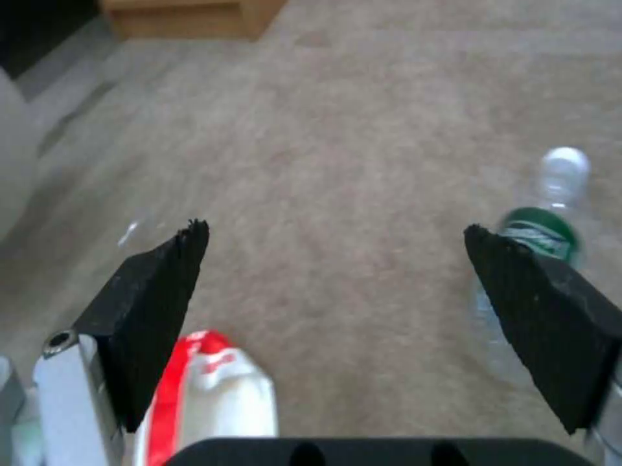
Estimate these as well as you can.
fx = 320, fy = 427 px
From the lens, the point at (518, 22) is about 0.474 m away.
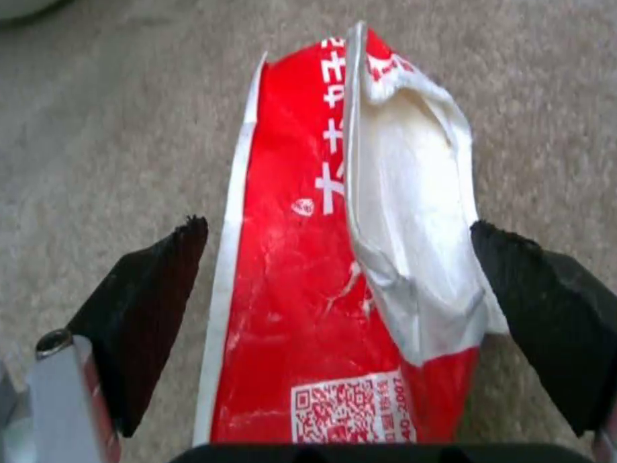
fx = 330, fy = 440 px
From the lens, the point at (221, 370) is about 0.111 m away.
